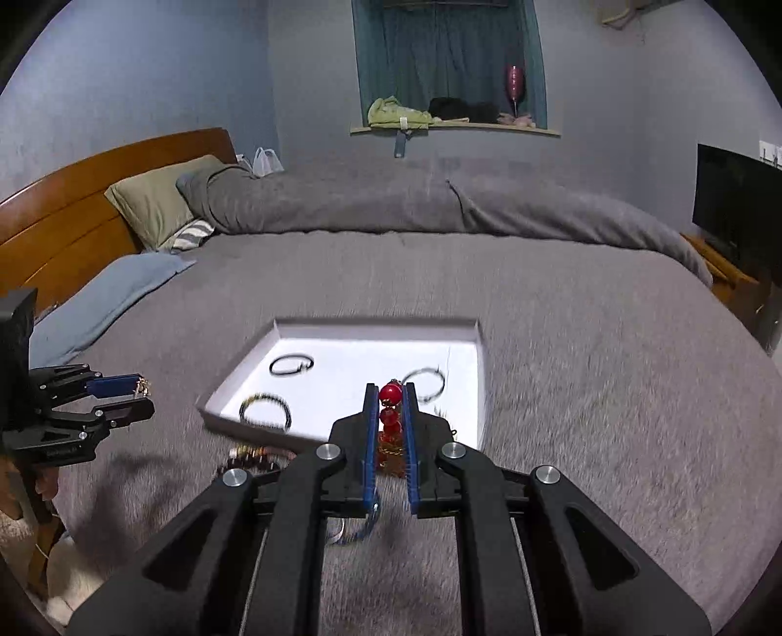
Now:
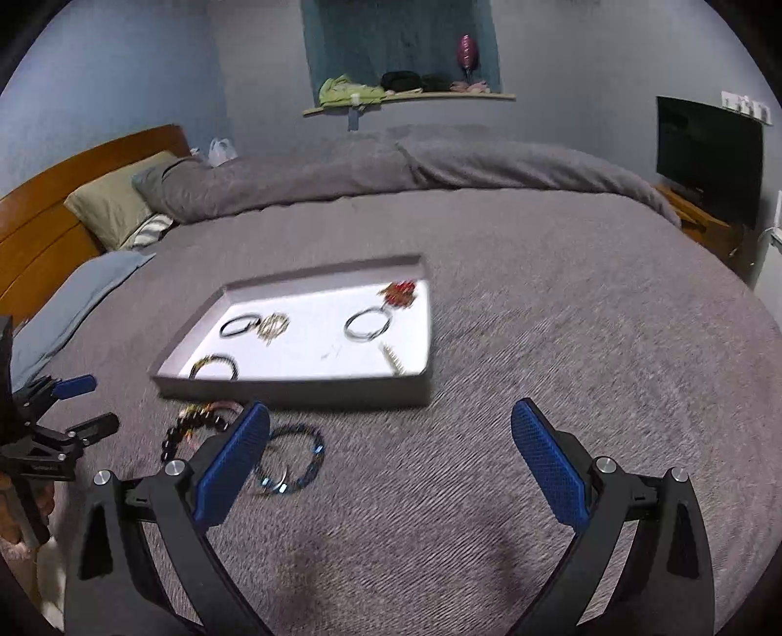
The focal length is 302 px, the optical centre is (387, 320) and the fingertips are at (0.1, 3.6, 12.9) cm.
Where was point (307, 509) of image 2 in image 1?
[363, 561]
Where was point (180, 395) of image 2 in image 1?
[229, 432]
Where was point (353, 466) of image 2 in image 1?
[407, 525]
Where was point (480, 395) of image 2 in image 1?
[522, 468]
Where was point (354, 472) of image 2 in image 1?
[408, 530]
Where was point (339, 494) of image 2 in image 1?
[393, 549]
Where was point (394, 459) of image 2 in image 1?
[446, 521]
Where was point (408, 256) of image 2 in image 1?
[465, 319]
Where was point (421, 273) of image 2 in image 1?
[475, 337]
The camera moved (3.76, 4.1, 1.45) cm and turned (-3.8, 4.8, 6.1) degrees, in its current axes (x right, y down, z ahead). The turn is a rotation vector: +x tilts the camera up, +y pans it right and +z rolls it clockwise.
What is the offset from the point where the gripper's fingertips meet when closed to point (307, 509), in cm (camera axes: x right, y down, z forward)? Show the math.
Match in image 1: (363, 561)
Lens distortion: too large to triangulate
Estimated depth ≈ 15.8 cm
Right of the camera ≈ -5.0 cm
Down from the camera ≈ 11.9 cm
Offset = (right, down, depth) - fingertips = (-5.0, 11.9, 15.8) - (0.1, 3.6, 12.9) = (-5.1, 8.3, 2.9) cm
Between the fingers? no
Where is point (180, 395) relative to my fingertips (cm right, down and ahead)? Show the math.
Match in image 1: (229, 432)
Lens distortion: too large to triangulate
Estimated depth ≈ 25.0 cm
Right of the camera ≈ -21.4 cm
Down from the camera ≈ 7.7 cm
Offset = (right, down, depth) - fingertips = (-21.4, 7.7, 25.0) - (0.1, 3.6, 12.9) = (-21.5, 4.1, 12.1) cm
Between the fingers? no
